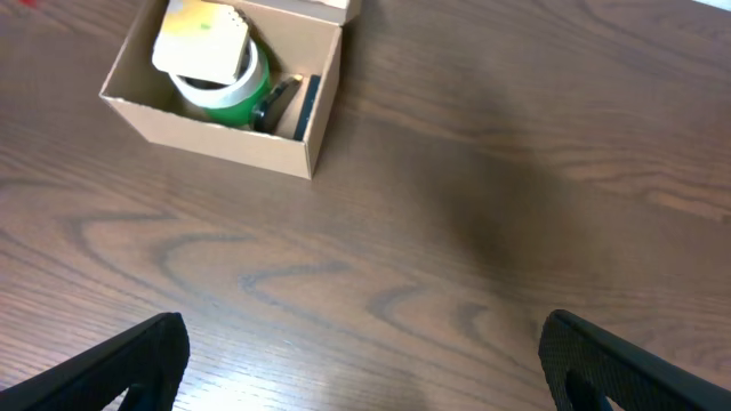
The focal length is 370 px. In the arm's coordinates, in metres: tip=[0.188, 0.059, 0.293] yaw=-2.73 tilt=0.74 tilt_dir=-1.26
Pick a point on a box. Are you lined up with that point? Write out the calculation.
Box: pixel (298, 24)
Going straight down, the gripper lands at: (337, 325)
Gap right in the image ~ -0.050 m
Gap up in the image ~ 0.293 m
Image right, in the arm's axes = (cos(yaw), sin(yaw)) = (cos(-2.73), sin(-2.73)) = (-0.916, -0.400)
Image up, in the arm's axes = (-sin(yaw), cos(yaw)) = (0.400, -0.916)
Move = gap right * image right + gap up * image up = -0.050 * (-0.916, -0.400) + 0.293 * (0.400, -0.916) = (0.163, -0.248) m
Goal = tip + move = (0.188, 0.059) + (0.163, -0.248) = (0.351, -0.189) m
Distance to move = sqrt(0.163**2 + (-0.248)**2) = 0.297 m
Lined up (within 0.02 m)? 0.297 >= 0.02, so no
